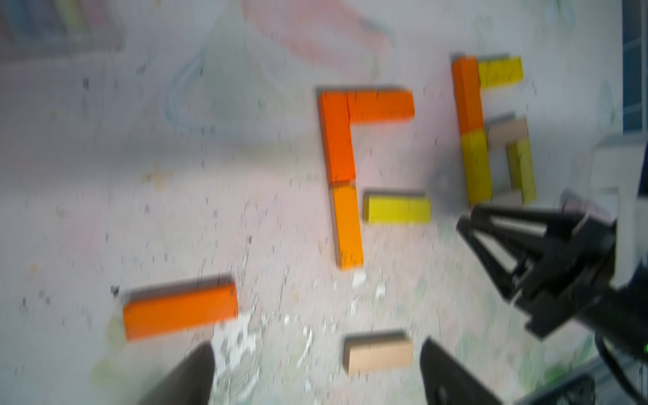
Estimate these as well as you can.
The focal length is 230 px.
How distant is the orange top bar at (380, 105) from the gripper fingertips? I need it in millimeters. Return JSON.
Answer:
{"result_mm": 243}
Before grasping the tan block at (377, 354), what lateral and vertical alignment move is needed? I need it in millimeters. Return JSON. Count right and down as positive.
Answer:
{"right_mm": 72, "down_mm": 167}
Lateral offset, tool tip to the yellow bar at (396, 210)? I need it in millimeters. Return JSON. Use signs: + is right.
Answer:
{"right_mm": 96}
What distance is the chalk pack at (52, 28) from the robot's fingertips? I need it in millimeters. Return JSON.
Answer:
{"result_mm": 280}
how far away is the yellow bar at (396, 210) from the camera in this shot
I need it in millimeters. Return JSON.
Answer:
{"result_mm": 272}
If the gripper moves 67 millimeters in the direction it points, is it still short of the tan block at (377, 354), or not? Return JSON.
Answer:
{"result": true}
